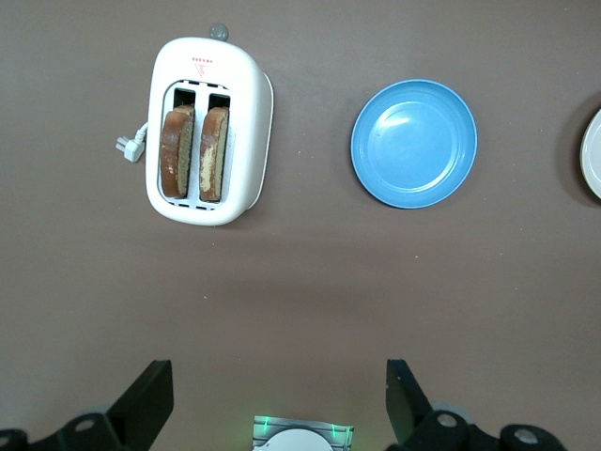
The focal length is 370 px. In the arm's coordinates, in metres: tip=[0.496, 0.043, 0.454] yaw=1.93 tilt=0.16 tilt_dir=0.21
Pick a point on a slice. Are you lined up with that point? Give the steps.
Slice: pixel (178, 129)
Spot straight below the gripper: (303, 200)
Error right in the picture ≈ -0.126 m
Error up in the picture ≈ 0.113 m
Picture right, in the arm's axes = (cos(yaw), sin(yaw)) = (cos(1.93), sin(1.93)) = (-0.352, 0.936)
Picture up, in the arm's axes = (-sin(yaw), cos(yaw)) = (-0.936, -0.352)
Move = error right · picture right + error up · picture up = -0.126 · (-0.352, 0.936) + 0.113 · (-0.936, -0.352) = (-0.061, -0.158) m
Target = tip + move = (0.496, 0.043) + (-0.061, -0.158) = (0.435, -0.115) m
Length of the move = √((-0.061)² + (-0.158)²) = 0.169 m
Lined up (within 0.02 m)? 0.169 ≥ 0.02, so no
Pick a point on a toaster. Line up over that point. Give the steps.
Toaster: pixel (203, 72)
Spot straight below the gripper: (303, 200)
Error right in the picture ≈ -0.108 m
Error up in the picture ≈ 0.176 m
Picture right, in the arm's axes = (cos(yaw), sin(yaw)) = (cos(1.93), sin(1.93)) = (-0.352, 0.936)
Picture up, in the arm's axes = (-sin(yaw), cos(yaw)) = (-0.936, -0.352)
Move = error right · picture right + error up · picture up = -0.108 · (-0.352, 0.936) + 0.176 · (-0.936, -0.352) = (-0.127, -0.163) m
Target = tip + move = (0.496, 0.043) + (-0.127, -0.163) = (0.369, -0.120) m
Length of the move = √((-0.127)² + (-0.163)²) = 0.207 m
Lined up already (within 0.02 m)? 0.207 ≥ 0.02, so no
